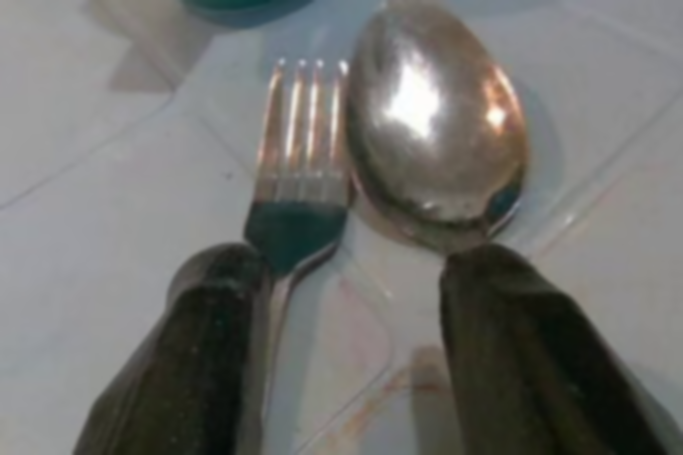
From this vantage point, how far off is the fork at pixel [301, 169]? 14.5 cm
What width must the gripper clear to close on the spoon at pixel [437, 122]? 3.9 cm
